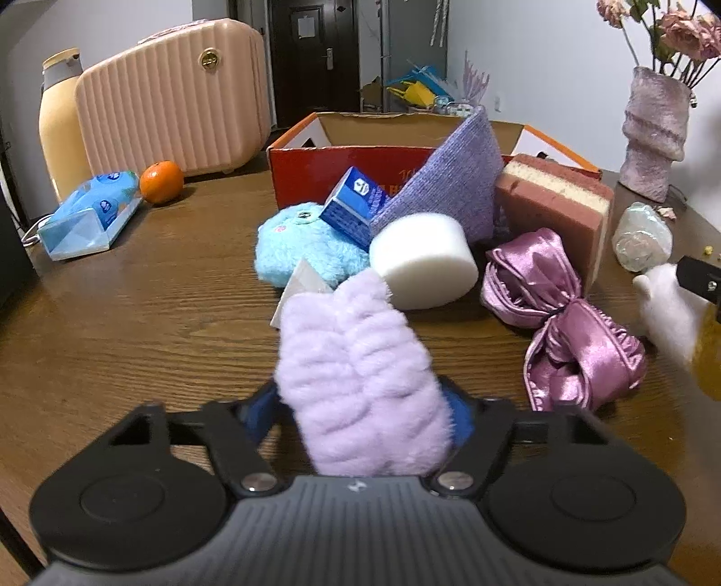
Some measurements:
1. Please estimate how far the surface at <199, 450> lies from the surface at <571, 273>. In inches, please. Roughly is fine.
8 inches.
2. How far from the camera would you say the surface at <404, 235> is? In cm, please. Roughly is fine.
18 centimetres.
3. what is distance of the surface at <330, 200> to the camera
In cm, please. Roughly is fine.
20 centimetres.
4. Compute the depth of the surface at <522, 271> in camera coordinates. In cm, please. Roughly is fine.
17 centimetres.
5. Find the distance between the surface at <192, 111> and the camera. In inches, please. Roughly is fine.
15 inches.
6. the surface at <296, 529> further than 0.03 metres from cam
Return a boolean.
True
